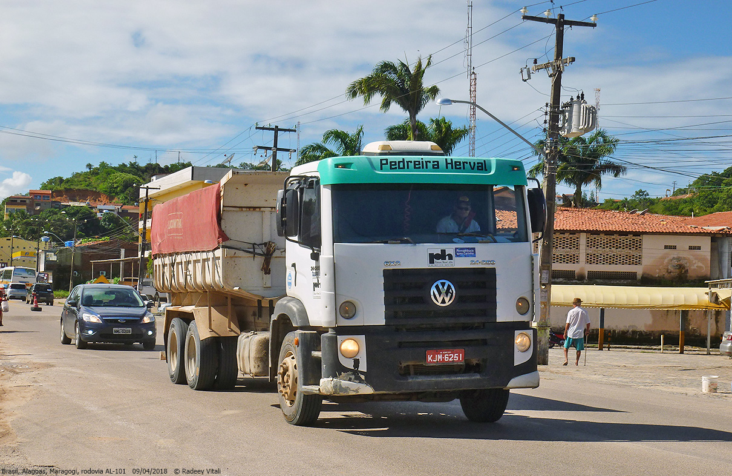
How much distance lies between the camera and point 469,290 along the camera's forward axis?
7.88 m

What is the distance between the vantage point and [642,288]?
35.6 m

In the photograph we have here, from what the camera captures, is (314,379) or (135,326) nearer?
(314,379)

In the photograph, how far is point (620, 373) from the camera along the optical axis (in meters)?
19.0

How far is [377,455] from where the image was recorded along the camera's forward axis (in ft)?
22.9

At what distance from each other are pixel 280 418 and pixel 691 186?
55575mm

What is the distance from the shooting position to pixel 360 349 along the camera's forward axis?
7.60m

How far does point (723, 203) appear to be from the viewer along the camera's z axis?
7250 cm

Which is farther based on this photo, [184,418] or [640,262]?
[640,262]

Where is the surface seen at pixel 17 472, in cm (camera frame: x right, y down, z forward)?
(-284, 191, 623)

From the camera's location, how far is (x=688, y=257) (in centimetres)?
3988

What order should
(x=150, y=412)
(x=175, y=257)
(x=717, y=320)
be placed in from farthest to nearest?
(x=717, y=320) → (x=175, y=257) → (x=150, y=412)

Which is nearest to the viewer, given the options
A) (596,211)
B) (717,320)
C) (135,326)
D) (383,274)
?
(383,274)

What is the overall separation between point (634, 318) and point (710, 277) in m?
5.87

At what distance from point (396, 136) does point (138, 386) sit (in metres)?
23.7

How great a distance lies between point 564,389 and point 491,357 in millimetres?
6593

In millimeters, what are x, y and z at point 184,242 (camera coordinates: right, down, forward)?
(-3069, 77, 12867)

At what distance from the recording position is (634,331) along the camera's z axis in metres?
37.1

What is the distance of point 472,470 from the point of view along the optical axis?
20.8 feet

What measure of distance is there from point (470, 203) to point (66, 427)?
5011 millimetres

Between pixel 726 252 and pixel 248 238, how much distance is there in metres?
35.6

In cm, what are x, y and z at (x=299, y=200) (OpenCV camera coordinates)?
(-72, -40, 822)
